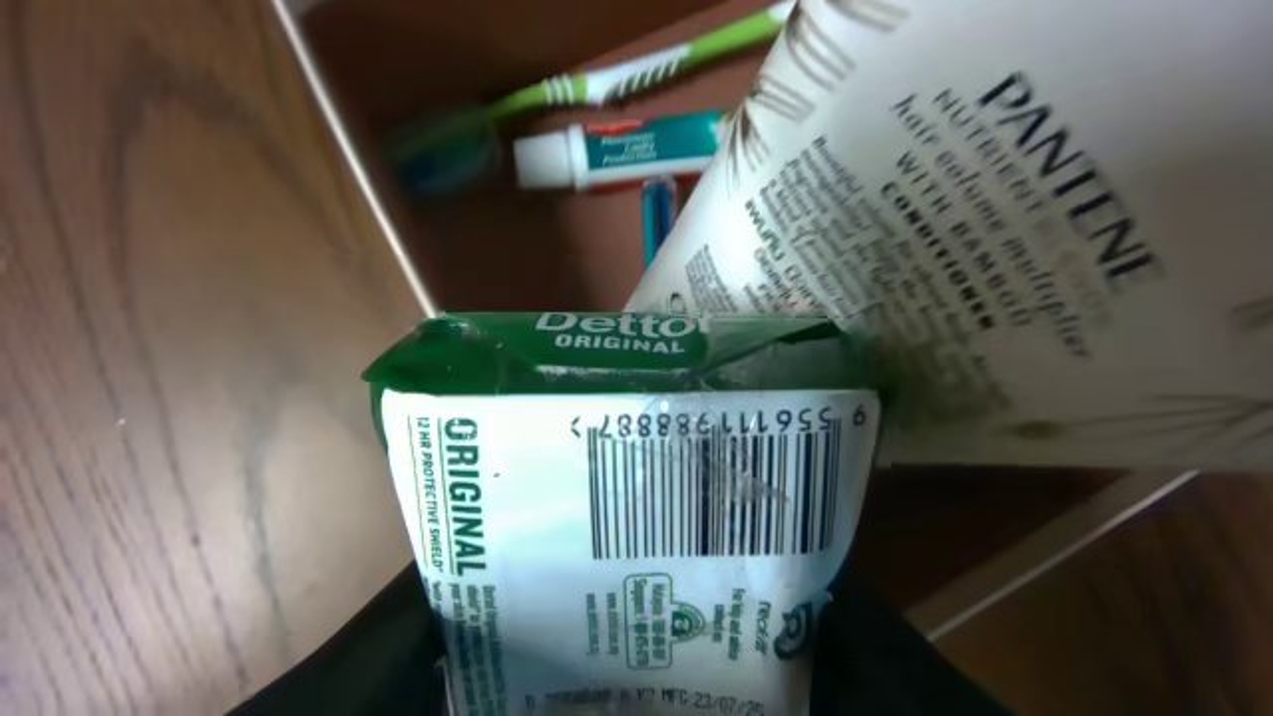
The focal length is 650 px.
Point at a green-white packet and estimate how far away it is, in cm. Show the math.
Pixel: (629, 450)
Edges: (404, 514), (856, 514)
Span in pixels = 856 − 404 = 452 px
Real span ≈ 4.6 cm
Depth = focal length × real span / span in pixels = 650 × 4.6 / 452 = 6.6 cm
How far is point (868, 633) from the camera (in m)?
0.066
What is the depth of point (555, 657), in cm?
7.1
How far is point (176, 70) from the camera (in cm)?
22.1
